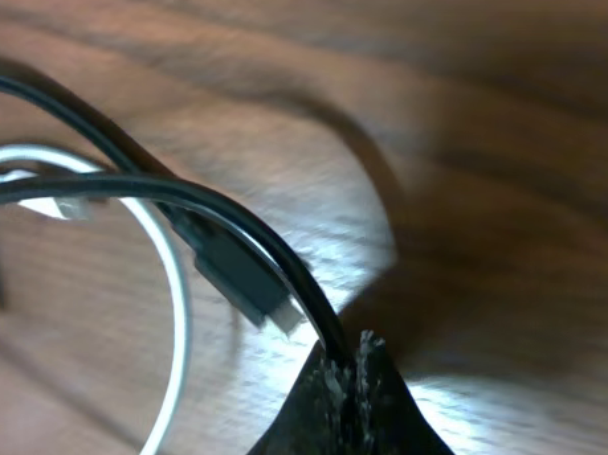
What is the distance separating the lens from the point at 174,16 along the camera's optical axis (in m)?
0.092

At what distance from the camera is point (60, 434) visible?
14.6 centimetres

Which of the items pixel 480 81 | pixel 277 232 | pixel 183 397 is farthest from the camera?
pixel 183 397

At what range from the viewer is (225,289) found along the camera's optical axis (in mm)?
102

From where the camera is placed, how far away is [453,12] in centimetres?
7.2

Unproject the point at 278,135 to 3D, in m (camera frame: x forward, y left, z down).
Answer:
(0.090, 0.005, -0.019)

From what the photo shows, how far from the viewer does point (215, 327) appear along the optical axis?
0.110 meters

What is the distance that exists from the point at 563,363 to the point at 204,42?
98mm

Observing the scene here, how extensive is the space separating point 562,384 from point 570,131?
5.0 centimetres

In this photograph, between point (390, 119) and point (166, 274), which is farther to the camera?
point (166, 274)

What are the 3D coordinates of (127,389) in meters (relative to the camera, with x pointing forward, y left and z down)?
(0.128, 0.051, 0.047)

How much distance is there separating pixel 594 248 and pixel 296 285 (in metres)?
0.056

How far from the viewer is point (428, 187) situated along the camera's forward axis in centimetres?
8.2

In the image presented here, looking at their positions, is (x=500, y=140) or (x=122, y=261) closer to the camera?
(x=500, y=140)

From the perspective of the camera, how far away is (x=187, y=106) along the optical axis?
0.097m

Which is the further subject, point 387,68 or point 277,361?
point 277,361

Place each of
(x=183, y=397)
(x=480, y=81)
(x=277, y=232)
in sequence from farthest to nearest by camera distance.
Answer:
1. (x=183, y=397)
2. (x=277, y=232)
3. (x=480, y=81)

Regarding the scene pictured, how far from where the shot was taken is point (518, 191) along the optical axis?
2.98 inches

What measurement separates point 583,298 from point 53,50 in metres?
0.128

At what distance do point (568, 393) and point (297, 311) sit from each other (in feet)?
0.194

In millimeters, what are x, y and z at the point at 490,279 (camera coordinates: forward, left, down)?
(82, -37, 10)

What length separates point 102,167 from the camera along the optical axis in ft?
0.361

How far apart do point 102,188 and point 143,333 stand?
4.3cm
